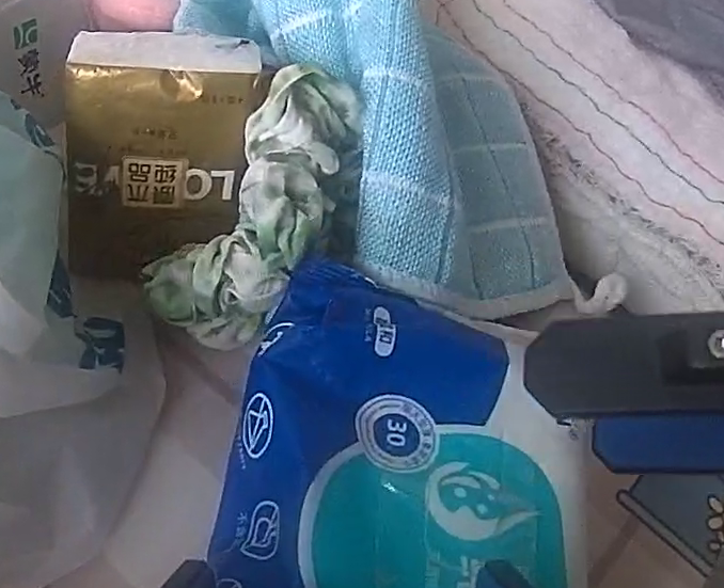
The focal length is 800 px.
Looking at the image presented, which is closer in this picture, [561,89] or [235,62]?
[235,62]

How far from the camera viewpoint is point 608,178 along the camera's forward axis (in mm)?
297

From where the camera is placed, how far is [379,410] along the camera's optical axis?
0.584ft

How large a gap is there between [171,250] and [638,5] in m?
0.288

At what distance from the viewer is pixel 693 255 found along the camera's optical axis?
0.927ft

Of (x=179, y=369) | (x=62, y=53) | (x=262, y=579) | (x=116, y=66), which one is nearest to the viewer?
(x=262, y=579)

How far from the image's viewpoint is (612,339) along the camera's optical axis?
134 millimetres

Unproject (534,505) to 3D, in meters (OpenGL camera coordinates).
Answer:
(0.040, -0.049, -0.178)

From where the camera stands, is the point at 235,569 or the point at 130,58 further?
the point at 130,58

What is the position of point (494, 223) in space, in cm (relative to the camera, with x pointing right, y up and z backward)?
(4.5, 2.4, -26.8)

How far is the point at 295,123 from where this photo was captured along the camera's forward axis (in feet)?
0.687

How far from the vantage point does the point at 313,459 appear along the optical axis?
16.6 cm

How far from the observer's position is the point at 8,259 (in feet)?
0.542

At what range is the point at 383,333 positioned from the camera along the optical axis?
0.188m

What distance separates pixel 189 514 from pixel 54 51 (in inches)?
7.09

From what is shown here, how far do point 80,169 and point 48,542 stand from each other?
10.2 centimetres

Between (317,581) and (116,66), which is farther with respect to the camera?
(116,66)

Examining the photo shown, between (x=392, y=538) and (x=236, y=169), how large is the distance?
113 millimetres

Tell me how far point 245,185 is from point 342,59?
5.6 centimetres

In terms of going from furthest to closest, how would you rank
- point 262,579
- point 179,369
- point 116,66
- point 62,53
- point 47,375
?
1. point 62,53
2. point 179,369
3. point 116,66
4. point 47,375
5. point 262,579

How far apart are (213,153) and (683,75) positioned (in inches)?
10.03

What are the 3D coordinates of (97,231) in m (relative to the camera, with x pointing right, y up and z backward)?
(-0.078, 0.020, -0.229)

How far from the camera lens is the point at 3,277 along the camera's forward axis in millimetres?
161
